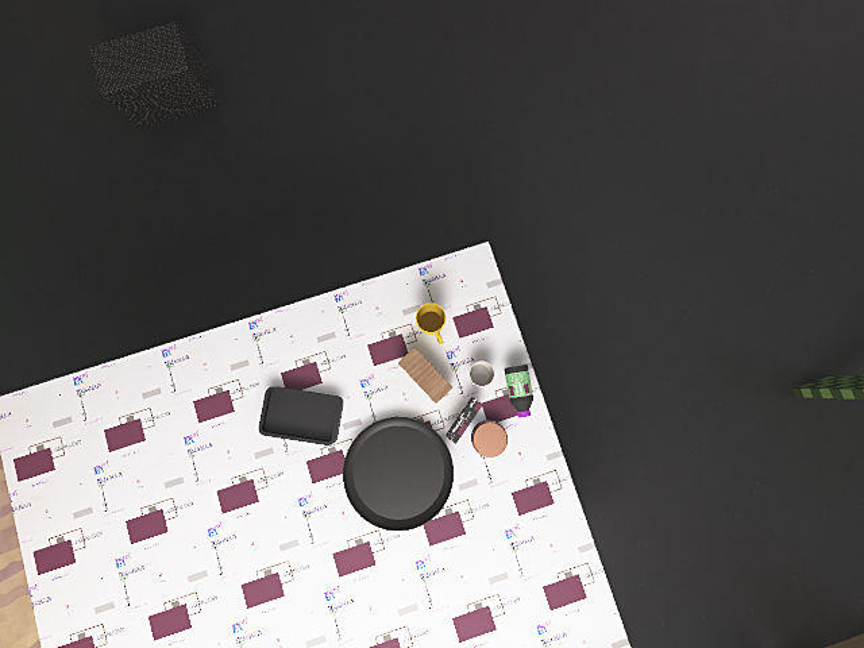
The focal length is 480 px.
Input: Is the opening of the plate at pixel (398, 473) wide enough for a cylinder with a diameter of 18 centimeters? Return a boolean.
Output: True
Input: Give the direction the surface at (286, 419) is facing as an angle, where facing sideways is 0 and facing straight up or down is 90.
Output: 90 deg.
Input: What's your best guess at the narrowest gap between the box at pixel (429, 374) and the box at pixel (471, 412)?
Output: 5 centimeters.
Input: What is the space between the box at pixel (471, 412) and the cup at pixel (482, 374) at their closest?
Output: 3 centimeters.
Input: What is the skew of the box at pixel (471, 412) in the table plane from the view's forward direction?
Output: 34 deg.
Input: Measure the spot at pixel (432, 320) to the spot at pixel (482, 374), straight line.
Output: 18 centimeters.
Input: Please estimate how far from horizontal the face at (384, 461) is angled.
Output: 0 deg.
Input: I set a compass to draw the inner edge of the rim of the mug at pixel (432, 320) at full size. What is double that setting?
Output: 7 centimeters.
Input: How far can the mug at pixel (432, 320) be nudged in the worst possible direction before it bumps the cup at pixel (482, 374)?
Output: 9 centimeters.
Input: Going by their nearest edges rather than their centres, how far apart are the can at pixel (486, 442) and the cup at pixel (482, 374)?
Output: 8 centimeters.
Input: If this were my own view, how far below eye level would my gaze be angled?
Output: 83 deg.
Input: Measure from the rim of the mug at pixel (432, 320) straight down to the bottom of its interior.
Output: 8 centimeters.
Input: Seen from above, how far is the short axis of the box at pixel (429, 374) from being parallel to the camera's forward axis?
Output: 46 deg.
